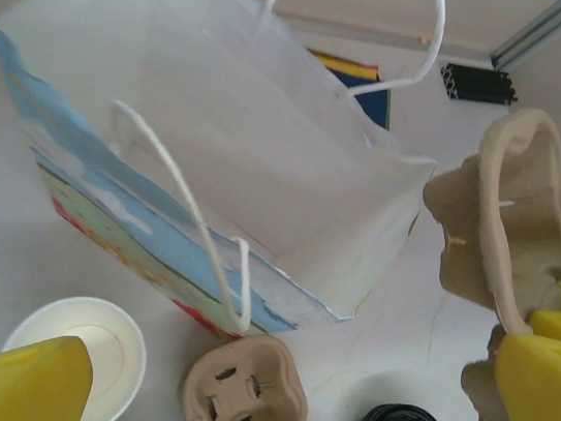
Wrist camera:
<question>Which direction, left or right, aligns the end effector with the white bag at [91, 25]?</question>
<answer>left</answer>
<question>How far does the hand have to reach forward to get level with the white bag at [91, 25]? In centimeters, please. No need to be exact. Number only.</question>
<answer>18</answer>
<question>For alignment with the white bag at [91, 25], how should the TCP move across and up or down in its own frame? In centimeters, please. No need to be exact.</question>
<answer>11 left, 6 up</answer>
